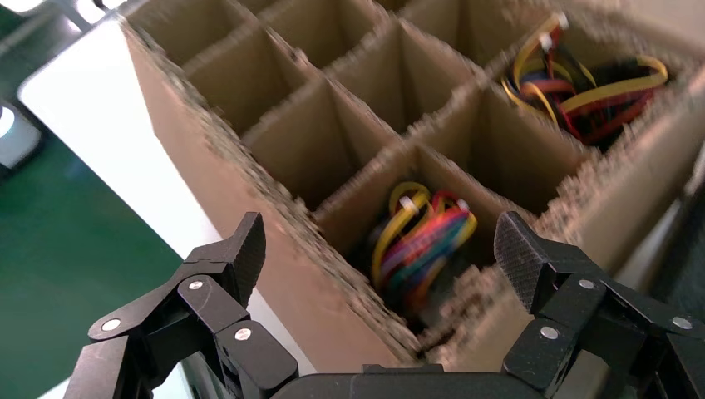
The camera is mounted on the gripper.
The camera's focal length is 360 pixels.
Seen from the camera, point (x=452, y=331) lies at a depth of 180 mm.
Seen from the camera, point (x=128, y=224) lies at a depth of 1341 mm.
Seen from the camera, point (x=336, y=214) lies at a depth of 231 mm.
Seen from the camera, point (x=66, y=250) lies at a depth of 1331 mm.
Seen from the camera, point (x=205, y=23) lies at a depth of 368 mm.
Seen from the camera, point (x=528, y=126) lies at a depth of 235 mm.
